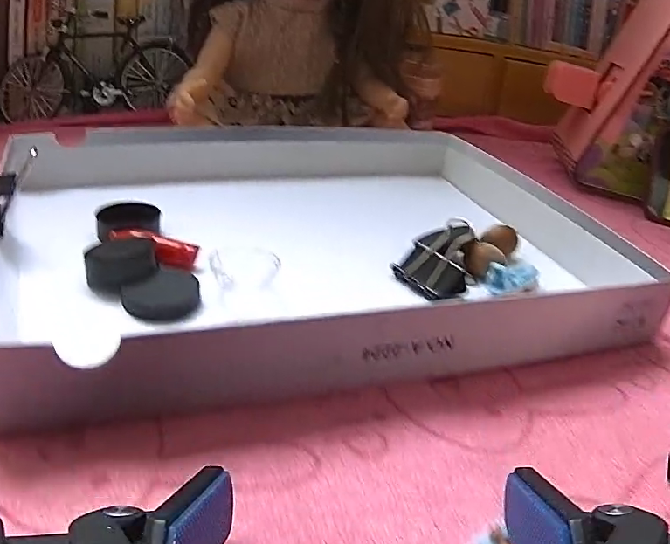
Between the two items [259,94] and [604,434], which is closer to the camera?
[604,434]

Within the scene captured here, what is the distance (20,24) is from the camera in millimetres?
483

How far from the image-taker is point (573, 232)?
0.35 meters

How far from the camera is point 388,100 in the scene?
480 mm

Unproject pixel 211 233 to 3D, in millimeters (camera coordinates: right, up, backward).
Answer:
(-64, 20, -336)

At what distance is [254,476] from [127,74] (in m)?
0.44

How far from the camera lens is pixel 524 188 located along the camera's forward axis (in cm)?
39.4

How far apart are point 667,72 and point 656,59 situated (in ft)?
0.09

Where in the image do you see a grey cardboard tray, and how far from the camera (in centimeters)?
(292, 357), 21.2 centimeters

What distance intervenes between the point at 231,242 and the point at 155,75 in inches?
10.74

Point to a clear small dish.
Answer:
(245, 270)

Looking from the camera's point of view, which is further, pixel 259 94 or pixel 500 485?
pixel 259 94

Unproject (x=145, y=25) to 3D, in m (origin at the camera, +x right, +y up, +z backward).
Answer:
(-0.169, 0.220, -0.534)

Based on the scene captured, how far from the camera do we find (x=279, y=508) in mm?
179

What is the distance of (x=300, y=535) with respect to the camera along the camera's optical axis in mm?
171

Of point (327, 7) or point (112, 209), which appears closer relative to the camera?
point (112, 209)

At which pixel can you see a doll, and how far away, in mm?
(305, 8), 473 mm

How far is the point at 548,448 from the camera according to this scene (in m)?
0.22

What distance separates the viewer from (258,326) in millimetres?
200

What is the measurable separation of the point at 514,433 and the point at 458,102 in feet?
1.55
